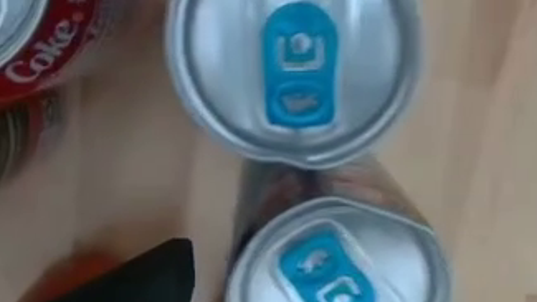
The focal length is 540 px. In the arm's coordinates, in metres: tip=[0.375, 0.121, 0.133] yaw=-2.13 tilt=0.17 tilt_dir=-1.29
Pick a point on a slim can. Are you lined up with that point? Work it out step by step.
Slim can: pixel (339, 283)
Going straight down, the gripper lands at: (372, 239)
Gap right in the image ≈ -0.007 m
Gap up in the image ≈ -0.009 m
Image right, in the arm's axes = (cos(yaw), sin(yaw)) = (cos(-2.13), sin(-2.13)) = (-0.531, -0.848)
Image up, in the arm's axes = (-sin(yaw), cos(yaw)) = (0.848, -0.531)
Move = gap right * image right + gap up * image up = -0.007 * (-0.531, -0.848) + (-0.009) * (0.848, -0.531) = (-0.004, 0.011) m
Target = tip + move = (0.375, 0.121) + (-0.004, 0.011) = (0.371, 0.132) m
Distance to move = sqrt((-0.004)^2 + 0.011^2) = 0.012 m
Lined up (within 0.02 m)? 0.012 < 0.02, so yes
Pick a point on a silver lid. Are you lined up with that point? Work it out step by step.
Silver lid: pixel (294, 43)
Going straight down, the gripper lands at: (372, 239)
Gap right in the image ≈ -0.016 m
Gap up in the image ≈ 0.042 m
Image right, in the arm's axes = (cos(yaw), sin(yaw)) = (cos(-2.13), sin(-2.13)) = (-0.531, -0.848)
Image up, in the arm's axes = (-sin(yaw), cos(yaw)) = (0.848, -0.531)
Move = gap right * image right + gap up * image up = -0.016 * (-0.531, -0.848) + 0.042 * (0.848, -0.531) = (0.044, -0.009) m
Target = tip + move = (0.375, 0.121) + (0.044, -0.009) = (0.419, 0.112) m
Distance to move = sqrt(0.044^2 + (-0.009)^2) = 0.045 m
Lined up (within 0.02 m)? 0.045 >= 0.02, so no
